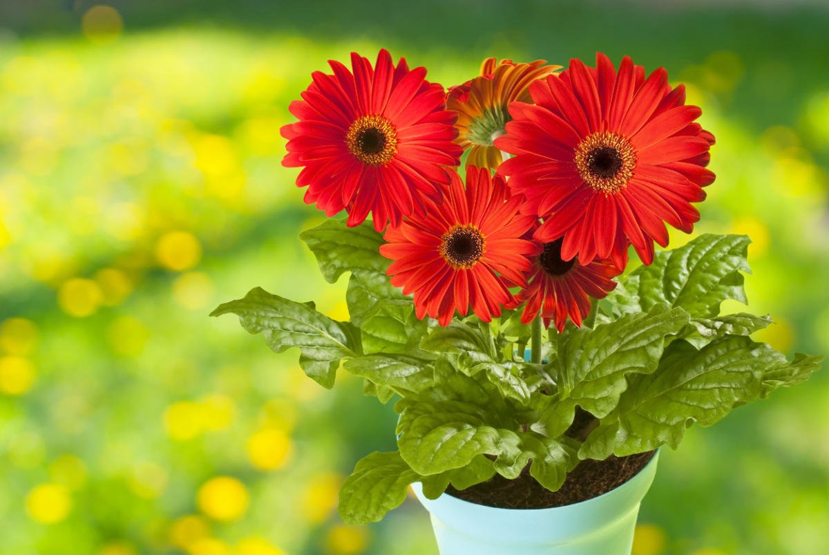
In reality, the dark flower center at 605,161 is 2.8 cm wide.
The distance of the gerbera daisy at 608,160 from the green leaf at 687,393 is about 12.7 cm.
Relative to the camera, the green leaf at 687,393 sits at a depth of 76.0 cm.
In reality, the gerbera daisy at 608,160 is 9.6 cm wide.
